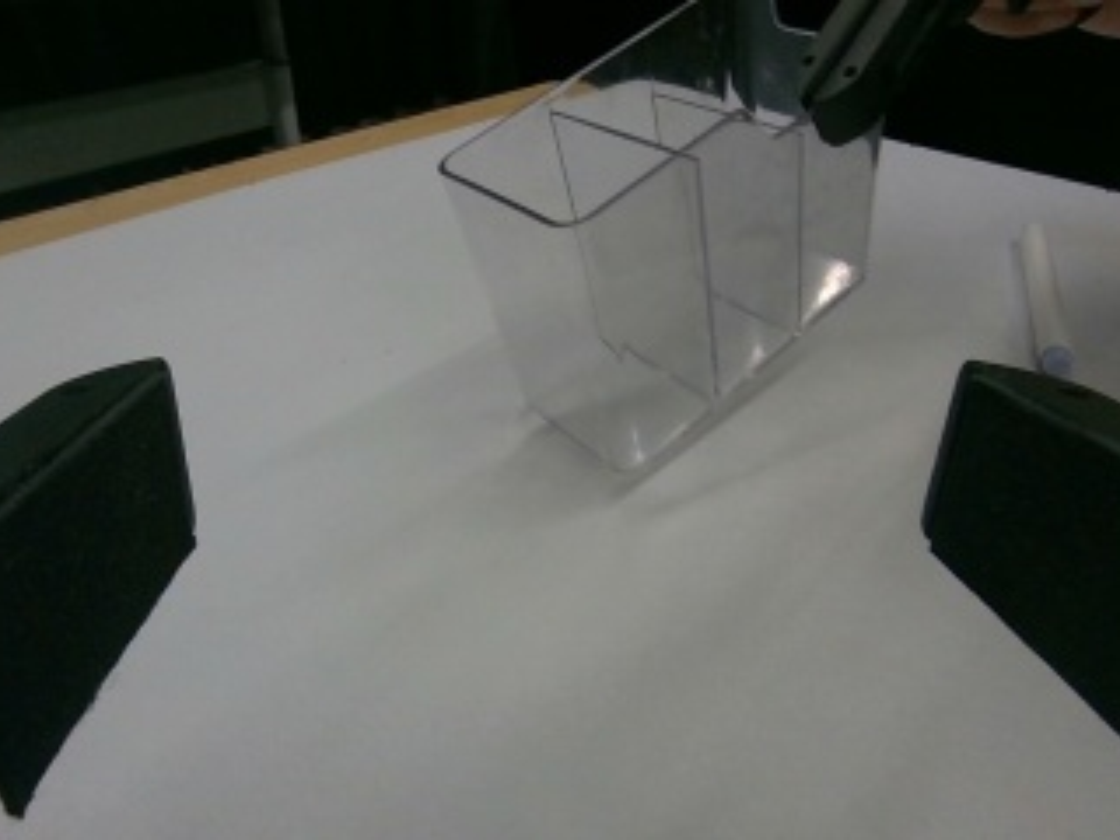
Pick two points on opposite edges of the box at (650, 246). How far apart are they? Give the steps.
Physical size ≈ 11.9 cm
Endpoints: (505, 338), (824, 137)
Size in the image = √((824 − 505)² + (338 − 137)²) = 377 px
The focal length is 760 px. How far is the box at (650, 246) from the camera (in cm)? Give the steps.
Distance from the camera = focal length × physical size / size in the image = 760 × 11.9 / 377 = 24.0 cm
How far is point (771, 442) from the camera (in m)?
0.29
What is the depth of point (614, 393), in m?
0.25
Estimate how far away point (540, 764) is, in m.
0.19
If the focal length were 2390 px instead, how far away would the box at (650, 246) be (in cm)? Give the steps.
Distance from the camera = focal length × physical size / size in the image = 2390 × 11.9 / 377 = 75.4 cm
